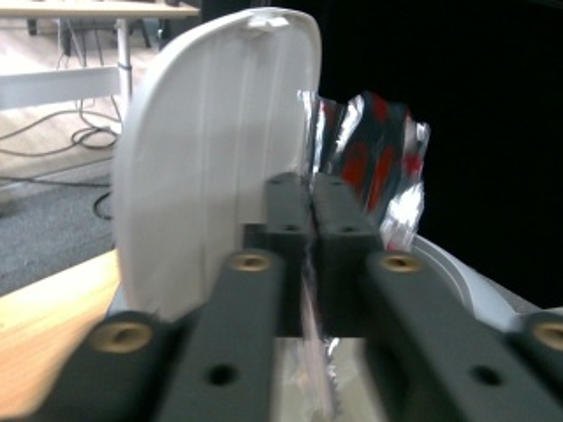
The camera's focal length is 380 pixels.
How far is the surface at (x=182, y=190) to the lid located at (x=204, y=150)? Answer in millimeters. A rough figure will do.
=> 18 millimeters
Does the lid located at (x=204, y=150) sit beyond the 60 millimeters mark from the camera? Reply YES or NO.
=> YES
Estimate the camera's range to the surface at (x=23, y=48). Answer in millimeters. A rough figure will do.
=> 2909 millimeters
How far away from the viewer does the surface at (x=138, y=127) sit? Answer in millimeters. A rough figure will do.
=> 98 millimeters
Depth check: is the surface at (x=155, y=160) in front of the surface at (x=361, y=27) from the camera's point of view? Reply YES or NO.
=> YES
